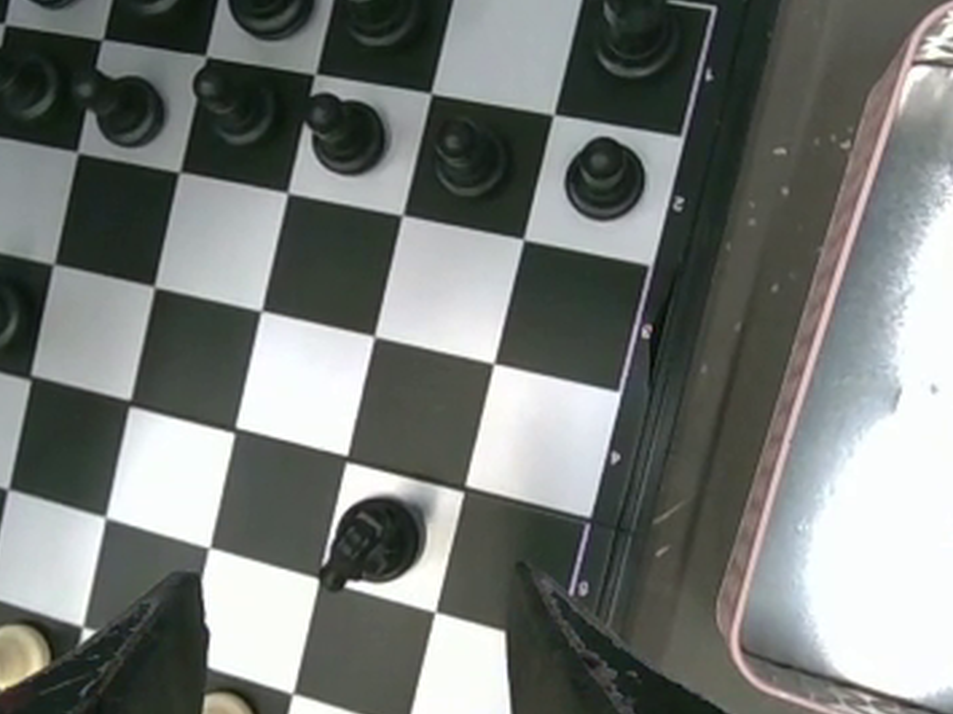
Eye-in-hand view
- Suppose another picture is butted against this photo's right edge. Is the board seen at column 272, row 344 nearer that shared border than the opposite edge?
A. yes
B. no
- B. no
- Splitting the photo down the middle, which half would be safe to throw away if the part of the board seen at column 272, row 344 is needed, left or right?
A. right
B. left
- A. right
